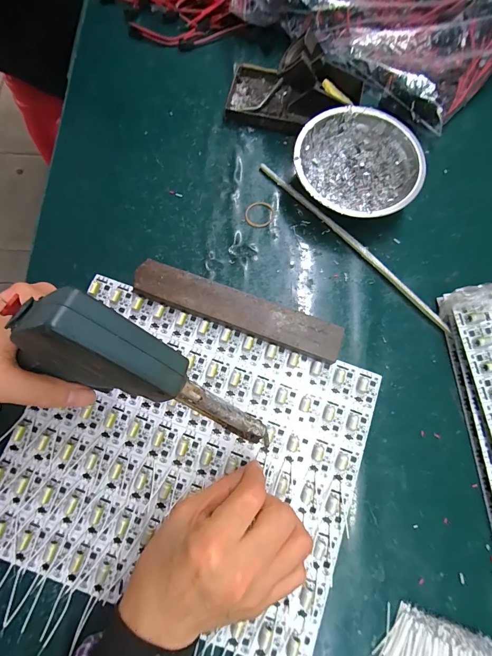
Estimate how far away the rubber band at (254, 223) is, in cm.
32.8
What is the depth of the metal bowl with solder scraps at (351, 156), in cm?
32.0
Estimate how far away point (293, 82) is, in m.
0.302
